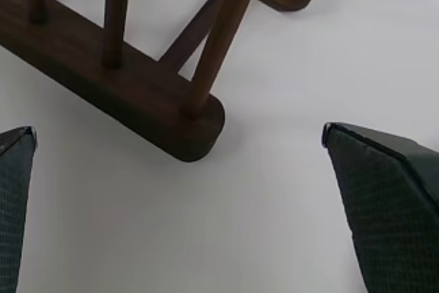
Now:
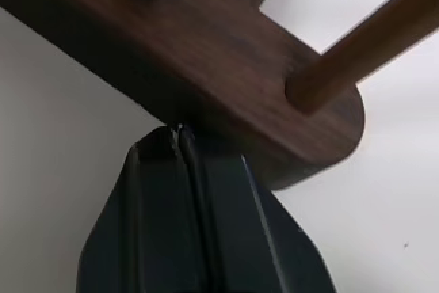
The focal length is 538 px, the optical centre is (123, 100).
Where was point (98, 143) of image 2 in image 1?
[97, 143]
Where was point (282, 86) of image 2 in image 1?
[181, 107]
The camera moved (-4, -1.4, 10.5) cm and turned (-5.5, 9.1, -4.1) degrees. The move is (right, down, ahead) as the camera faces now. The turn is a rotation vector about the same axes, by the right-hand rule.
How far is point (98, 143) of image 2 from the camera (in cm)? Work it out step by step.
Match in image 1: (97, 143)
Lens distortion: small
Corrected for the turn = (97, 143) rotated by (5.5, -9.1, 4.1) degrees = (9, 86)
Disparity in x = 9 − 98 = -89 px
Pixels from centre = 9 − 123 = -114 px
Depth = (focal length × move right − pixels from centre × move ahead) ÷ disparity = (538 × (-4) − (-114) × 10.5) ÷ (-89) = (-2152 − (-1197)) ÷ (-89) = -955 ÷ (-89) = 10.7 cm
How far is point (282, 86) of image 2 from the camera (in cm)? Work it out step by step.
Match in image 1: (181, 107)
Lens distortion: small
Corrected for the turn = (181, 107) rotated by (5.5, -9.1, 4.1) degrees = (97, 56)
Disparity in x = 97 − 282 = -185 px
Pixels from centre = 97 − 123 = -26 px
Depth = (focal length × move right − pixels from centre × move ahead) ÷ disparity = (538 × (-4) − (-26) × 10.5) ÷ (-185) = (-2152 − (-273)) ÷ (-185) = -1879 ÷ (-185) = 10.2 cm
